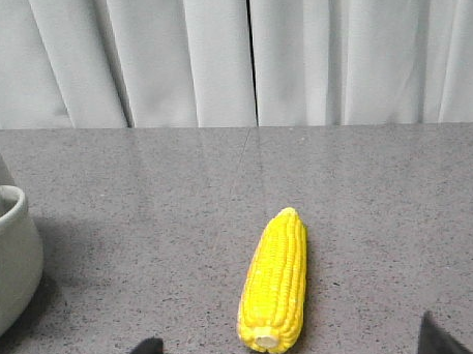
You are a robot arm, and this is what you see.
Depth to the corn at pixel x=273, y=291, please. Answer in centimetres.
39.6 centimetres

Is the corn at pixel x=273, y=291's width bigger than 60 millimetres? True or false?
false

